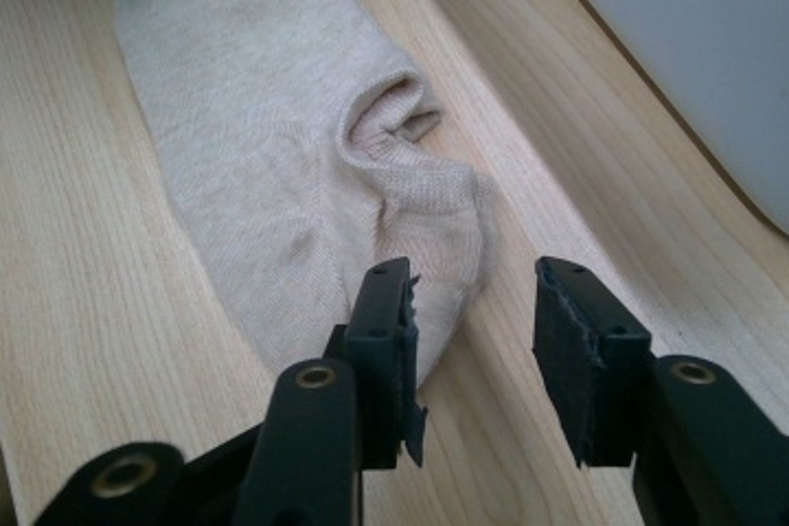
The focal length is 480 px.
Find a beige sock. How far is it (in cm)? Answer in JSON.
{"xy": [290, 104], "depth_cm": 16.0}
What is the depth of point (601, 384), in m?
0.070
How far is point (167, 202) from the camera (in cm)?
15.1
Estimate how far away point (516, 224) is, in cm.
14.4
